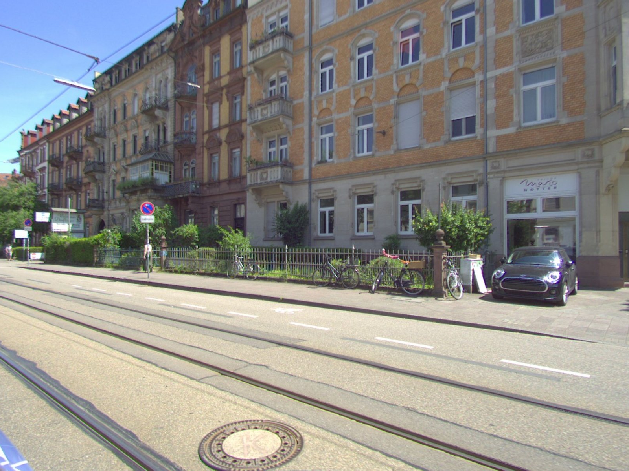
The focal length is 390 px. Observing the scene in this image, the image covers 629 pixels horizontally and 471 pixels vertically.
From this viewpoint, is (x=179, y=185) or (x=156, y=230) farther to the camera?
(x=179, y=185)

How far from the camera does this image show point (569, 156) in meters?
14.4

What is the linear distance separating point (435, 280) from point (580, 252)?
6530 mm

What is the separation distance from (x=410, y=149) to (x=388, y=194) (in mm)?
2221

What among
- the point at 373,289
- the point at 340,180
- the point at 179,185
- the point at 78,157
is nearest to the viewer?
the point at 373,289

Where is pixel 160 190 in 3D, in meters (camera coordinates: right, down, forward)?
(-12.14, -3.48, 30.43)

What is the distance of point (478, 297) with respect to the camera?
34.5 ft

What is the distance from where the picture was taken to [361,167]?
65.7 ft

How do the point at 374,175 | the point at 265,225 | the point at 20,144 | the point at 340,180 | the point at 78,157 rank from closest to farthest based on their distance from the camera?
the point at 374,175 → the point at 340,180 → the point at 265,225 → the point at 78,157 → the point at 20,144

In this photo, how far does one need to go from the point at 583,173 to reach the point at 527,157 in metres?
1.93

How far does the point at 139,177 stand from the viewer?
29.5 m

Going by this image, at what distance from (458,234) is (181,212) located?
2299 centimetres

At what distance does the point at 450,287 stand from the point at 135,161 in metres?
28.5

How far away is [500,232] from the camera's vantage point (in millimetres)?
15777

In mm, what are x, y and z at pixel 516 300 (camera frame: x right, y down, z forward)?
(5003, 1559, 9945)

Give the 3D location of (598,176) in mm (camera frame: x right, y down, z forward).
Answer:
(9741, -1965, 13862)

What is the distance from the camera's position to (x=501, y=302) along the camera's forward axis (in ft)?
32.1

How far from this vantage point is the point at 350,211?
67.1ft

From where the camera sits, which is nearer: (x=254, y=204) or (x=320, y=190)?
(x=320, y=190)

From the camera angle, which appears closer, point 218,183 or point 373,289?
point 373,289

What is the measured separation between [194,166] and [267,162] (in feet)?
30.2

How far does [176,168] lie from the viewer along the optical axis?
101ft

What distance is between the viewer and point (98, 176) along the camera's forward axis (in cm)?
3930
